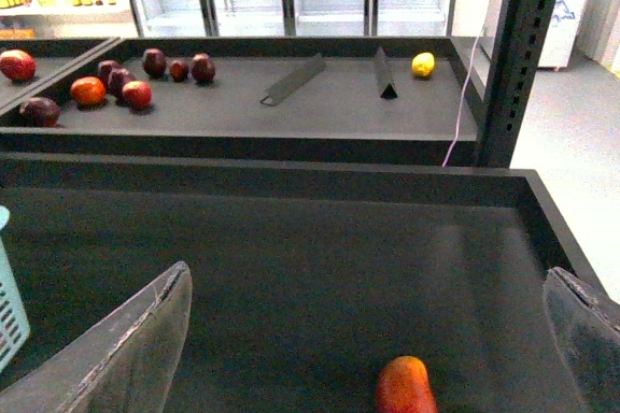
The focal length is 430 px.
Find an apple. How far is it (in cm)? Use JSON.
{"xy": [16, 63], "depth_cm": 134.3}
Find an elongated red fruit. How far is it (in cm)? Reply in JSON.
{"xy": [407, 404], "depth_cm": 44.3}
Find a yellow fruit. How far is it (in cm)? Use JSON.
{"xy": [423, 61], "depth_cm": 128.8}
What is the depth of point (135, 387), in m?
0.076
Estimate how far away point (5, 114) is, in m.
0.979
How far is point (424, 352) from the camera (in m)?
0.530
